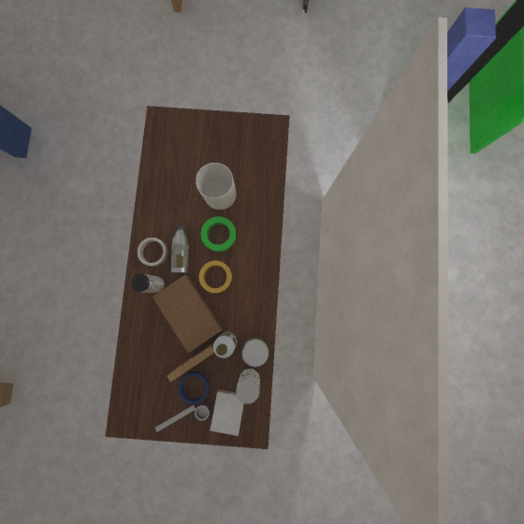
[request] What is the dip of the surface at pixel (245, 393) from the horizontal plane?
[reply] 0 deg
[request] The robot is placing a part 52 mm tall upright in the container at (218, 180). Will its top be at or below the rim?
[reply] Yes
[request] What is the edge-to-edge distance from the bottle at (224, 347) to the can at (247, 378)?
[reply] 73 mm
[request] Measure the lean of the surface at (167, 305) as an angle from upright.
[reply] 90 deg
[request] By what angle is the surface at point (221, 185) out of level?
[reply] 0 deg
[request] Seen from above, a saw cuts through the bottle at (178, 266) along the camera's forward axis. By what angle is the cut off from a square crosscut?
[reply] 89 deg
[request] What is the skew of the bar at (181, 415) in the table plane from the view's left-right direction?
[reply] 29 deg
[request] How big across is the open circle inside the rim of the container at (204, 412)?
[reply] 36 mm
